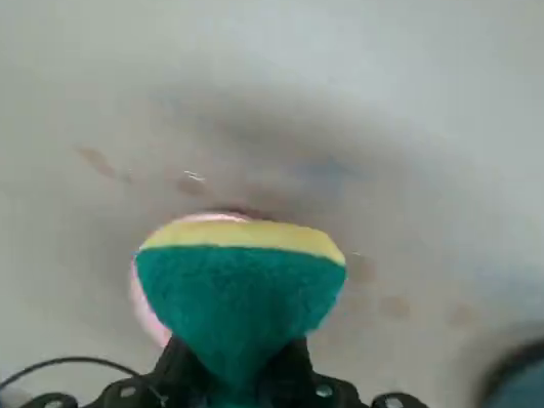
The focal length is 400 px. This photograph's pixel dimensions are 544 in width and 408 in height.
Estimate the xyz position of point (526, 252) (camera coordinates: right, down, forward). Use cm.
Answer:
(21.1, 4.1, 32.9)

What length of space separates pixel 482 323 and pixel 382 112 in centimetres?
20.9

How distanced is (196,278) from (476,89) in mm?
269

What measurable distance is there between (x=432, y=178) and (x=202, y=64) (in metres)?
0.201

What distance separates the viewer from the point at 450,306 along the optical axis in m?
0.348

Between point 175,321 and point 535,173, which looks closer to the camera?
point 175,321

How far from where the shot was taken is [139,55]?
1.003 feet

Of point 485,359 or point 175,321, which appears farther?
point 485,359

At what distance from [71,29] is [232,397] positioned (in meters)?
0.301

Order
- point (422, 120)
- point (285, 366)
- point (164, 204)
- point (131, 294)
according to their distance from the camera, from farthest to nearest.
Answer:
point (131, 294) → point (164, 204) → point (422, 120) → point (285, 366)

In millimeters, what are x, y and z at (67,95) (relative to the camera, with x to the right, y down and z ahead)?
(-166, -87, 319)

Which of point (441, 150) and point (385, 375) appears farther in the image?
point (385, 375)

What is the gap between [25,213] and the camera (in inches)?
13.85

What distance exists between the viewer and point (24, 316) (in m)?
0.385

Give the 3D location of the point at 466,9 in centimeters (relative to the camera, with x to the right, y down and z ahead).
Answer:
(13.5, -13.5, 28.1)

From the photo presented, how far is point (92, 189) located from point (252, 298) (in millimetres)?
269

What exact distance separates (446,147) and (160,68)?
0.229 m

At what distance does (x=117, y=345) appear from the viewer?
1.269ft

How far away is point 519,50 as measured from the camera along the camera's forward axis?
0.286 metres

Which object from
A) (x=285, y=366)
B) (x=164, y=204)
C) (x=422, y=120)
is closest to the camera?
(x=285, y=366)

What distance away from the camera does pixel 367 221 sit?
1.086 ft

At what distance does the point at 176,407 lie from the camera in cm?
10.5

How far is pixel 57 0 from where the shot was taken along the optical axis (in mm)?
298
